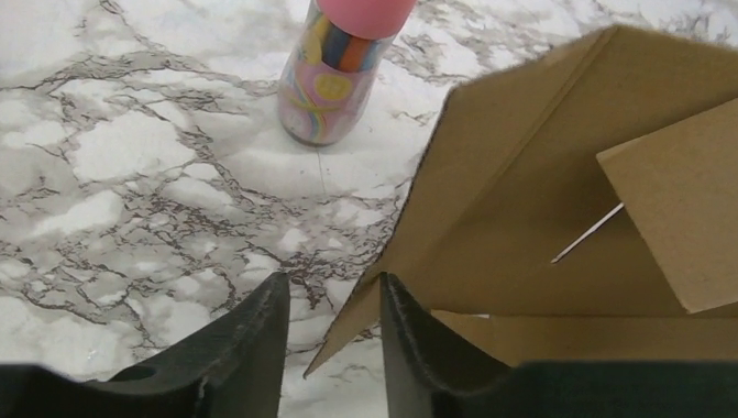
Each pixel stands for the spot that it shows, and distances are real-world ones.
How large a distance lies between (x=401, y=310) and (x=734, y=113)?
0.112m

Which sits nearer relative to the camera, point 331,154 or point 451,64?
point 331,154

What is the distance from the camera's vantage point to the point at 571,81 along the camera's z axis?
0.123 m

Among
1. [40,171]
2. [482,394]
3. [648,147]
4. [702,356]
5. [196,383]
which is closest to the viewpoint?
[482,394]

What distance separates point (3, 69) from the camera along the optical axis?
0.242 m

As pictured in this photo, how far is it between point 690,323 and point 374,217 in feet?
0.739

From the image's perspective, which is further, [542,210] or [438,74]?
[438,74]

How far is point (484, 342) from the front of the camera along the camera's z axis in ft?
0.858

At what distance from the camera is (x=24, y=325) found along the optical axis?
0.201 meters

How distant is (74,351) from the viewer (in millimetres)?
203

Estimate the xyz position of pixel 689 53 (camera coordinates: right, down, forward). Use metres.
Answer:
(0.082, -0.040, 0.124)

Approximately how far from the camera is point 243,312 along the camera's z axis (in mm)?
107

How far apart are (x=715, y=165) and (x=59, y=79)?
291 millimetres

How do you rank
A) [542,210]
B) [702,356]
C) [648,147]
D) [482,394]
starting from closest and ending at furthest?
[482,394], [648,147], [542,210], [702,356]

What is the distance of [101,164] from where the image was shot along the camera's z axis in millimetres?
239

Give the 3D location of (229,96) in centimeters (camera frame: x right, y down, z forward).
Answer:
(-8.2, -6.6, 27.9)

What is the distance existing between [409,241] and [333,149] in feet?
0.455

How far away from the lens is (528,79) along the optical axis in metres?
0.117

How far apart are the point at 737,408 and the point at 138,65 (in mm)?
298

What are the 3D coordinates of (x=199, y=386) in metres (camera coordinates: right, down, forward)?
(-0.023, 0.024, 0.064)

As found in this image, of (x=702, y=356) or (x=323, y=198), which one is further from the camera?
(x=702, y=356)

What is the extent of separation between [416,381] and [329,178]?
0.214 m

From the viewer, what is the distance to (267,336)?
10.9 centimetres
